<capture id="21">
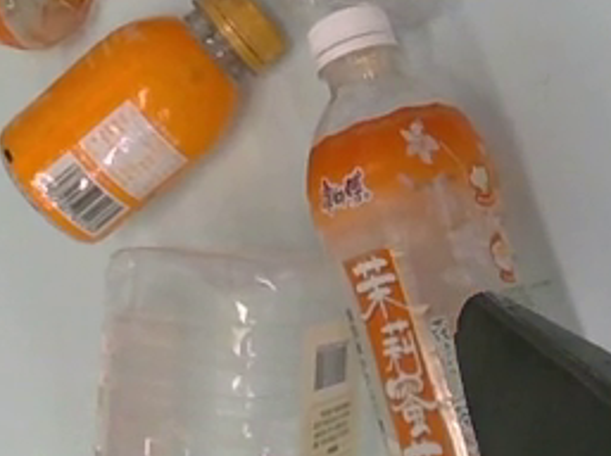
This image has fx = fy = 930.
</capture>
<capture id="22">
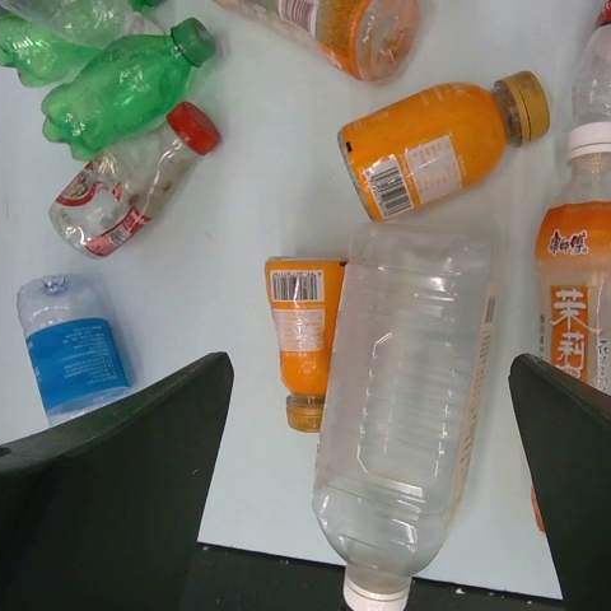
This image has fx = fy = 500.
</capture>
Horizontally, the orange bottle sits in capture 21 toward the left.
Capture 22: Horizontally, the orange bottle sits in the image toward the right.
